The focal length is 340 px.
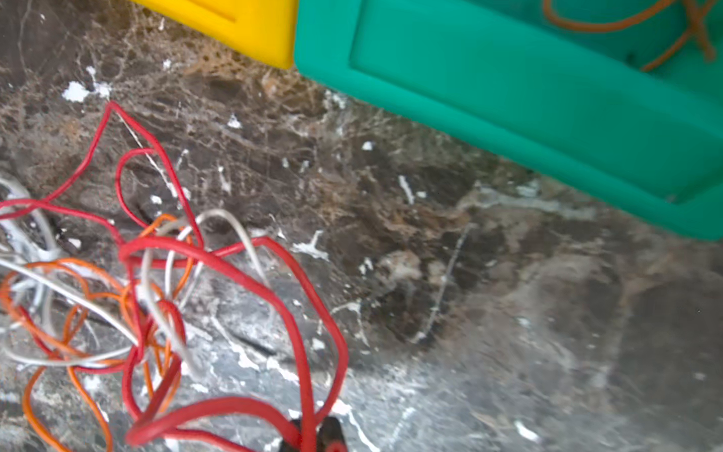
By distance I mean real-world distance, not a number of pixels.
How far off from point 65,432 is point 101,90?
0.475ft

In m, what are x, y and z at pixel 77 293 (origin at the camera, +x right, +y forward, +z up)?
(-0.122, 0.129, -0.027)

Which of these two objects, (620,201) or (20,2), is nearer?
(620,201)

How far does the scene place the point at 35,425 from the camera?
13.5cm

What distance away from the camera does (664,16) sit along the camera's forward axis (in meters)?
0.12

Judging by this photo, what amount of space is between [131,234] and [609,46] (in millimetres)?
183

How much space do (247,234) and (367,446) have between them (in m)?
0.10

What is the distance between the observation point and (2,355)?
0.433ft

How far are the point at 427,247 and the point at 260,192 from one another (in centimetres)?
6.6

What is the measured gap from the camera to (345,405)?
136 mm

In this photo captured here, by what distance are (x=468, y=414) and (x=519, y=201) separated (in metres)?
0.08

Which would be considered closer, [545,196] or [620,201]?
[620,201]

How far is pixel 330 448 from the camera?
0.08 meters

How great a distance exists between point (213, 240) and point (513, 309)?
0.385 ft

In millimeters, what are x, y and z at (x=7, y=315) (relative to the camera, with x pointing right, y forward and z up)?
(-161, 131, -38)

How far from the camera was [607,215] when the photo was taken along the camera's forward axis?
13.2 cm

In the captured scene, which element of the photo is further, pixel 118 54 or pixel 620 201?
pixel 118 54

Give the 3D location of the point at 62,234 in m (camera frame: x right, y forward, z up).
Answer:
(-0.128, 0.128, -0.003)

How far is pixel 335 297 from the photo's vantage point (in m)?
0.13

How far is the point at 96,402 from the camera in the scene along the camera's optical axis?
134 mm

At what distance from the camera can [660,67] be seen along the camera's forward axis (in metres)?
0.12
